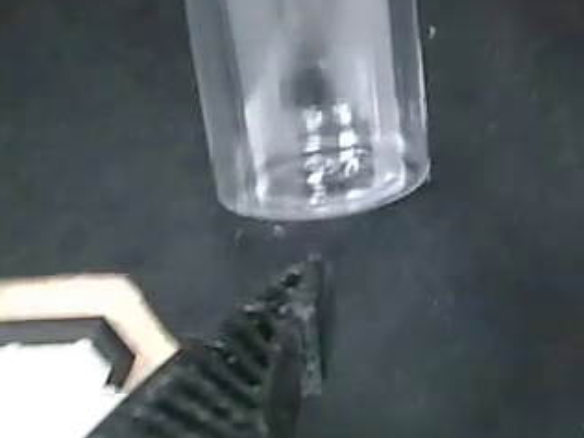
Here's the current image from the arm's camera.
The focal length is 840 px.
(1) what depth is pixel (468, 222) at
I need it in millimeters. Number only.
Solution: 197
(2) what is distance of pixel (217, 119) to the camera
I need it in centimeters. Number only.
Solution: 15.9
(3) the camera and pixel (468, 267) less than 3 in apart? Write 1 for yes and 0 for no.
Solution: 0
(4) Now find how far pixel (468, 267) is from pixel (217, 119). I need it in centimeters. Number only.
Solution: 7.7
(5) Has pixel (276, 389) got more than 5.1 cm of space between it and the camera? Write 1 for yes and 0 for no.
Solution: 1
